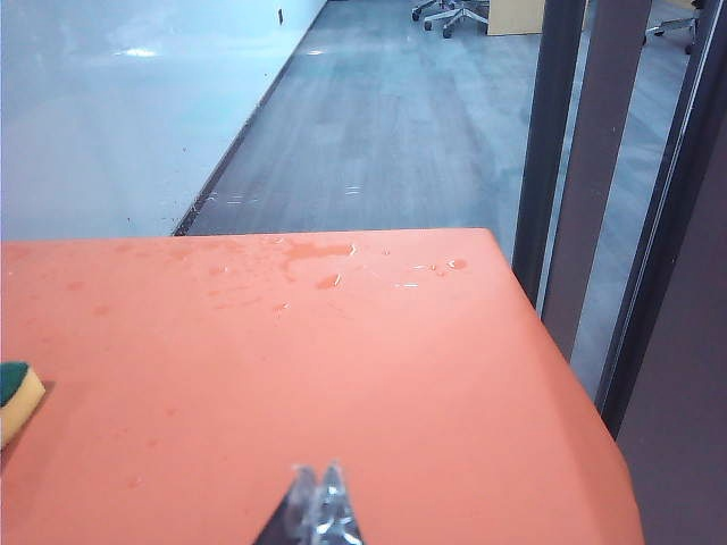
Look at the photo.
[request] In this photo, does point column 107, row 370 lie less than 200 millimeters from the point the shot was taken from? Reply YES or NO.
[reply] NO
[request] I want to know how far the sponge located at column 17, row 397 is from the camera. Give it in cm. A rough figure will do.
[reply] 32 centimeters
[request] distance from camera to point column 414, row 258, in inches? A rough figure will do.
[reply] 18 inches
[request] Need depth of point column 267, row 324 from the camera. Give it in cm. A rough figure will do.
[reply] 39 centimeters
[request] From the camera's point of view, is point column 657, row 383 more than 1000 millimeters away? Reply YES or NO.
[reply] NO
